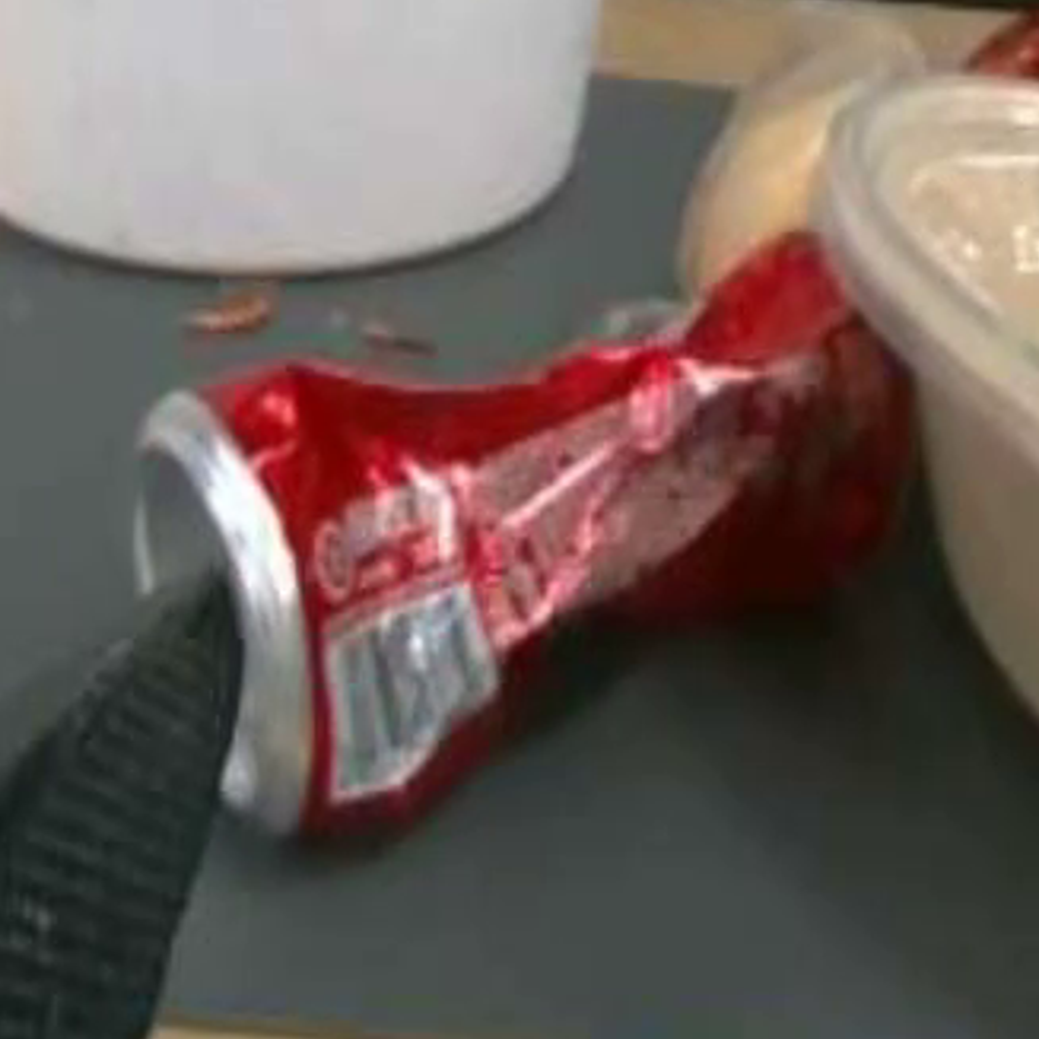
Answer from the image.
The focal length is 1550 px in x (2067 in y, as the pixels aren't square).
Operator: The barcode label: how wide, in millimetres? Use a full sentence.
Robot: The barcode label measures 27 mm across.
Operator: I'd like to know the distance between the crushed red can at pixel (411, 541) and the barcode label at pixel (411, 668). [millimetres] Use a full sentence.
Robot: The actual distance between the crushed red can at pixel (411, 541) and the barcode label at pixel (411, 668) is close to 15 mm.
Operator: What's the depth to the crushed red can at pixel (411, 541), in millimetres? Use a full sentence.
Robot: From the viewpoint of this photo, the crushed red can at pixel (411, 541) is 245 mm away.
